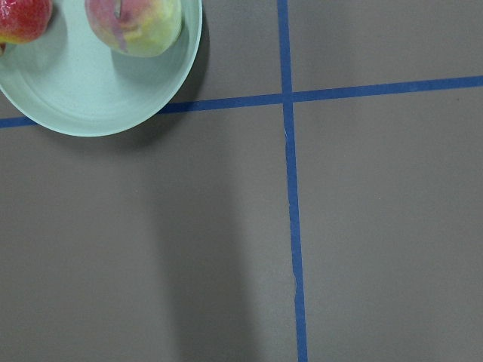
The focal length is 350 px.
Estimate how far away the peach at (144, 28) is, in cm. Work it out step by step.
True span ≈ 7.7 cm
Endpoints: (91, 28), (180, 28)
Span in the image = 180 - 91 = 89 px
Distance = focal length × true span / span in the image = 350 × 7.7 / 89 = 30.3 cm
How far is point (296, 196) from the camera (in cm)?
36.0
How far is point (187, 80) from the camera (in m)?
0.360
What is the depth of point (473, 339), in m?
0.355
